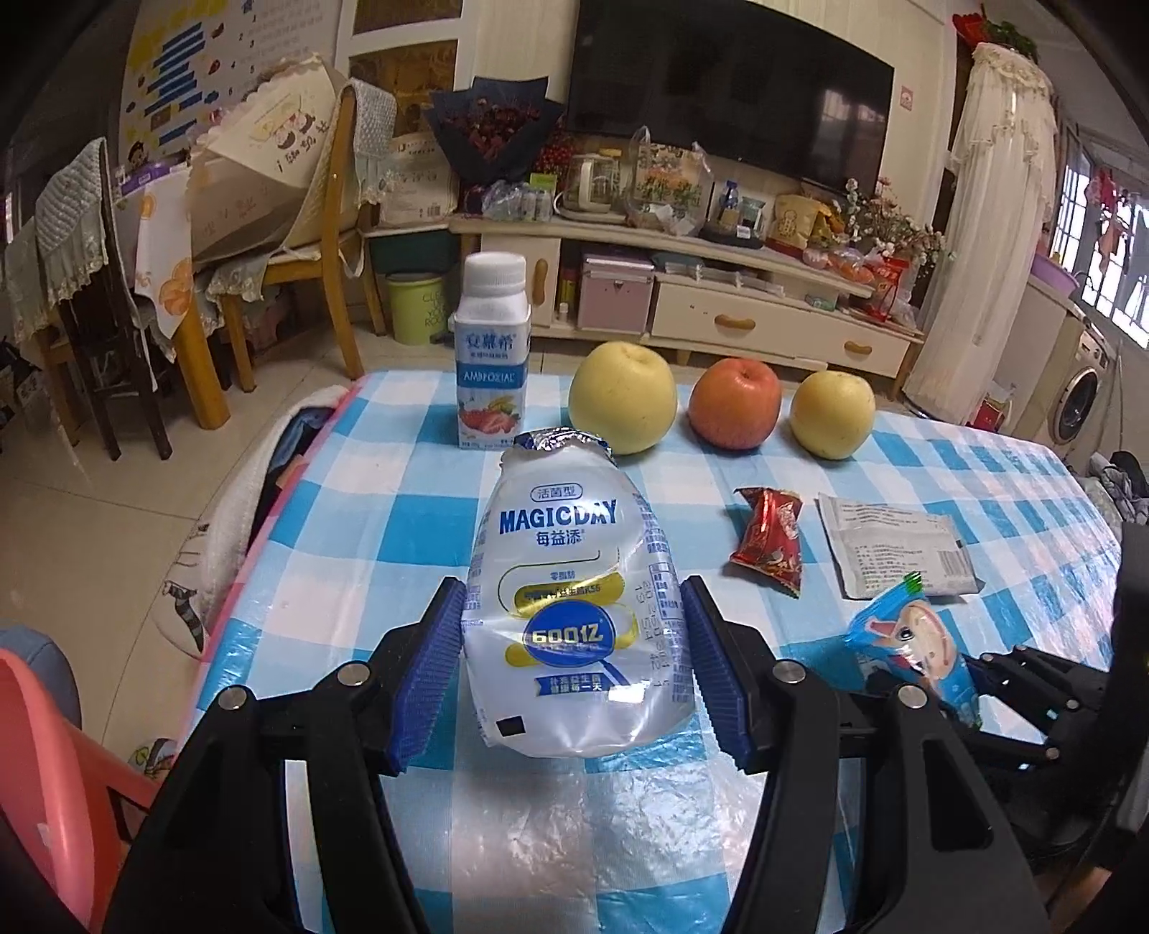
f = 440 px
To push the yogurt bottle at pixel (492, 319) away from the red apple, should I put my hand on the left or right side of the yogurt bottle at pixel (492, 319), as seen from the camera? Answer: right
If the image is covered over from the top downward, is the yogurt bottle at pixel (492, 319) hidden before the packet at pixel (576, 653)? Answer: yes
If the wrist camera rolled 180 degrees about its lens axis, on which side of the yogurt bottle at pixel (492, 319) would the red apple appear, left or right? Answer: left
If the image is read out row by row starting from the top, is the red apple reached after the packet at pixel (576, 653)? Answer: no
